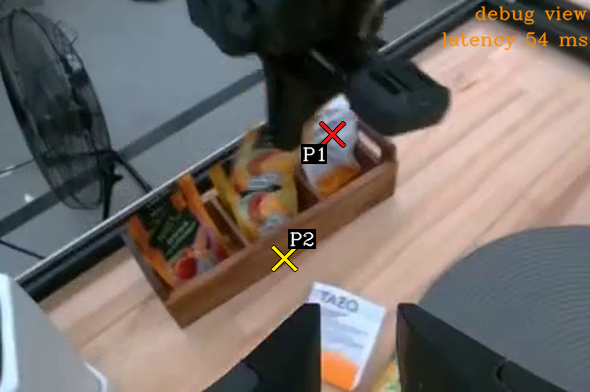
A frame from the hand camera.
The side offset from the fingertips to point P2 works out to 41mm to the left.
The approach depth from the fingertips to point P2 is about 299mm.
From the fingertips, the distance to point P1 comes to 339mm.
